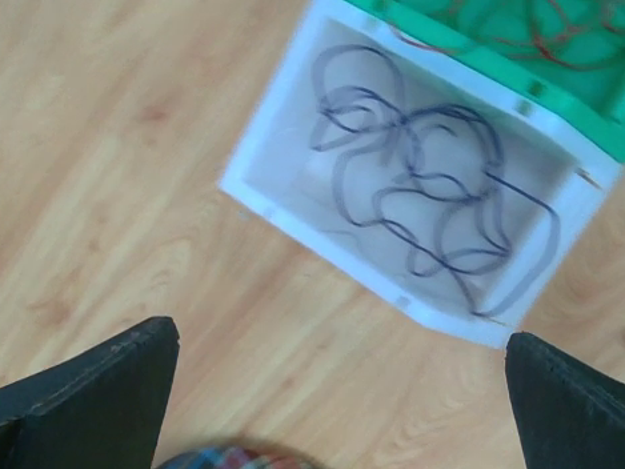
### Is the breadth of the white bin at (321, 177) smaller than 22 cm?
Yes

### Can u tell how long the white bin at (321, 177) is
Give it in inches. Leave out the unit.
7.2

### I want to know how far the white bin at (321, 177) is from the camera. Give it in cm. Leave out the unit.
35.0

